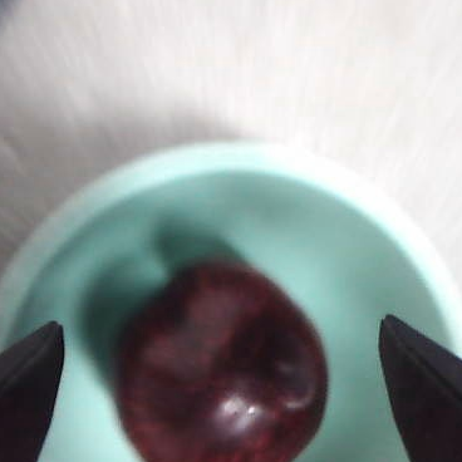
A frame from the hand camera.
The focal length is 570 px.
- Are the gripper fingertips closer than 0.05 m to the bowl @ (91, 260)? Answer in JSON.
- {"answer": false}
